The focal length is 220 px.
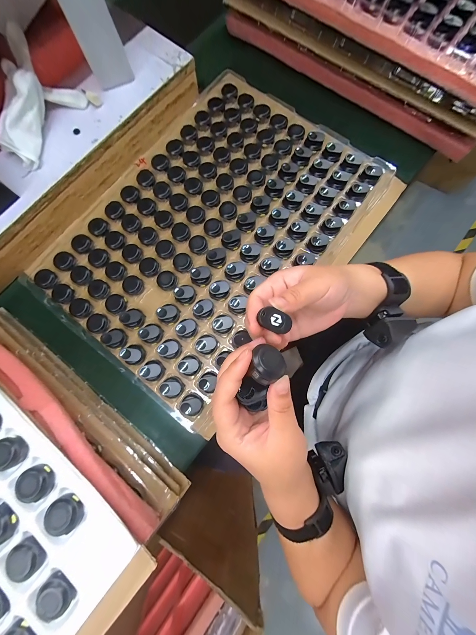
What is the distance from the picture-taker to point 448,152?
36.1 centimetres

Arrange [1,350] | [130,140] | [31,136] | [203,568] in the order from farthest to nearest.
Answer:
[203,568]
[130,140]
[31,136]
[1,350]

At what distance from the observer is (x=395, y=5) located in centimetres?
29.0

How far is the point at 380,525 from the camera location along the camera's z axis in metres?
0.20

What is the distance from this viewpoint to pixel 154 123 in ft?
1.19

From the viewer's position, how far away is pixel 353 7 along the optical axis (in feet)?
1.01

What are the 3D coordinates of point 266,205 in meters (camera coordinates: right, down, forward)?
(0.045, -0.174, 0.346)

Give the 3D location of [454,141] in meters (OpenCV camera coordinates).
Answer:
(0.337, -0.274, 0.346)

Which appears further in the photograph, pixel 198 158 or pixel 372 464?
pixel 198 158

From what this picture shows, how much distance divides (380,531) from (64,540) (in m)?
0.28

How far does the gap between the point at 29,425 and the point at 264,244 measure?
14.07 inches

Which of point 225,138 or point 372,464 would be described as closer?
point 372,464

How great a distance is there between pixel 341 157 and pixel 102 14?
0.37 meters

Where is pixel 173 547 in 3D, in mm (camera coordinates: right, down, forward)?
(-112, 400, 386)

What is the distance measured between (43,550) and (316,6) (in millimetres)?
736

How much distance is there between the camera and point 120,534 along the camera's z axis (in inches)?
7.89

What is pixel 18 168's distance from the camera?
1.026 ft

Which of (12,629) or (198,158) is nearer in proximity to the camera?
(12,629)

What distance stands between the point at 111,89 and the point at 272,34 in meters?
0.30

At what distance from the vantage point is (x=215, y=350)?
1.022 ft

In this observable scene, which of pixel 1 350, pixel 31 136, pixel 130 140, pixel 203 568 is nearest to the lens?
pixel 1 350

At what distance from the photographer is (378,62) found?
12.97 inches

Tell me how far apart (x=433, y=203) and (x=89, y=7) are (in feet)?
4.91
